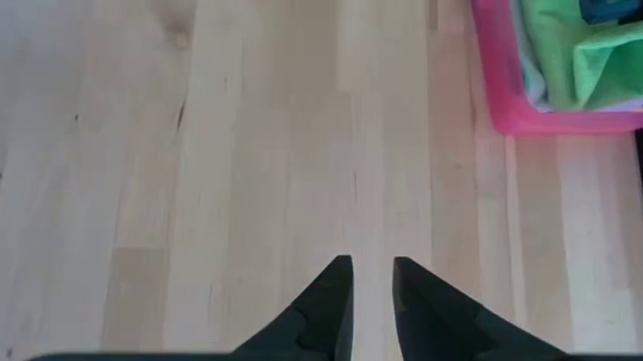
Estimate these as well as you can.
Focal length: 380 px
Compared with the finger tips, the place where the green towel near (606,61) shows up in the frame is higher.
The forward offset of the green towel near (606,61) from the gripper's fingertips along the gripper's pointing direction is 28 centimeters.
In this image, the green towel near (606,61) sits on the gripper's right.
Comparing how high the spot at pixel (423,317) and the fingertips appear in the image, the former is lower.
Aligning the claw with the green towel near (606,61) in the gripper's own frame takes 23 centimeters right and 6 centimeters up.
